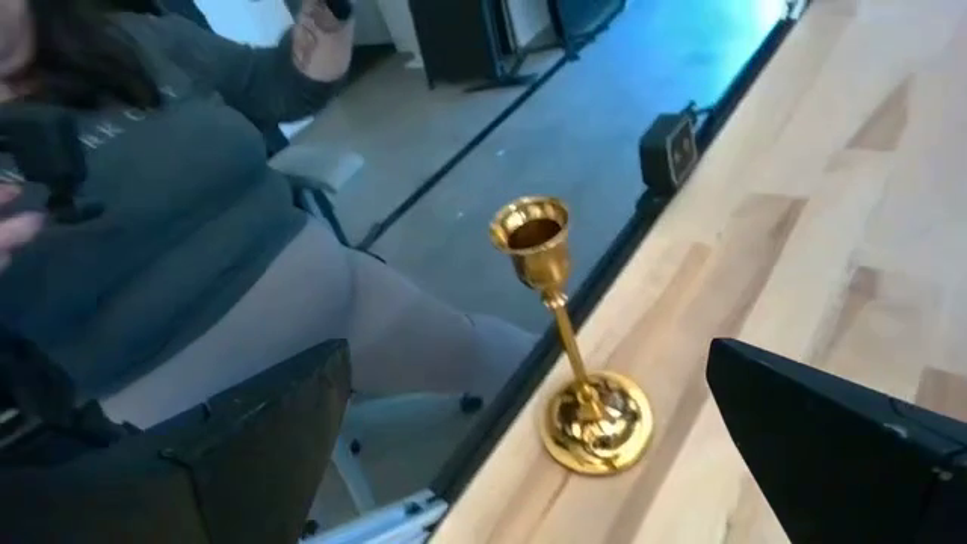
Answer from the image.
Operator: how much left or right till im lined up with the brass candle stick holder at <596, 425>
(Unit: centimeters) Answer in a sentence.
Robot: The sideways correction needed to align the end effector with the brass candle stick holder at <596, 425> is 4.8 cm to the right.
Operator: What is the depth gap between the gripper fingertips and the brass candle stick holder at <596, 425>, along the approach direction only? (Unit: centimeters) Answer in a sentence.
Robot: Moving straight along its axis, the tool tip reaches the level of the brass candle stick holder at <596, 425> after 13.4 cm.
